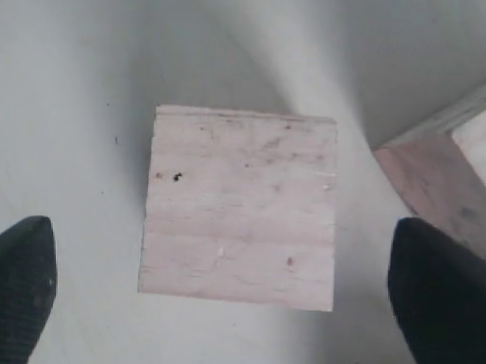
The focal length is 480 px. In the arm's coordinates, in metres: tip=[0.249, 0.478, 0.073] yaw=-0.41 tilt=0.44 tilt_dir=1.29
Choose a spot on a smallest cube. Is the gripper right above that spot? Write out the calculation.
Smallest cube: at (239, 229)
Spot straight below the gripper: (224, 226)
Error right in the picture ≈ 0.005 m
Error up in the picture ≈ -0.001 m
Picture right, in the arm's axes = (cos(yaw), sin(yaw)) = (cos(-0.41), sin(-0.41)) = (0.917, -0.399)
Picture up, in the arm's axes = (-sin(yaw), cos(yaw)) = (0.399, 0.917)
Move = error right * picture right + error up * picture up = 0.005 * (0.917, -0.399) + (-0.001) * (0.399, 0.917) = (0.004, -0.003) m
New position = tip + move = (0.249, 0.478) + (0.004, -0.003) = (0.253, 0.475) m
Length of the move = sqrt(0.004^2 + (-0.003)^2) = 0.005 m
Lined up (within 0.02 m)? 0.005 < 0.02, so yes
